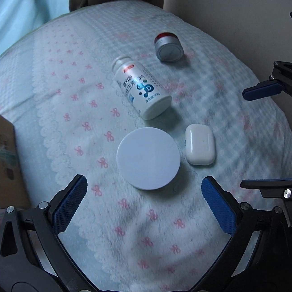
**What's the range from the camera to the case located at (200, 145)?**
Approximately 16.9 cm

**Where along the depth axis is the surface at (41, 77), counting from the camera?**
Approximately 19.7 cm

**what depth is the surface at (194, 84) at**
Approximately 21.1 cm

